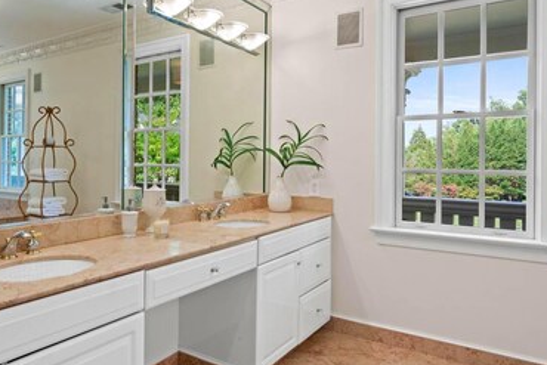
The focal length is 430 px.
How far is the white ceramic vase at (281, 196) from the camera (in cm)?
306.4
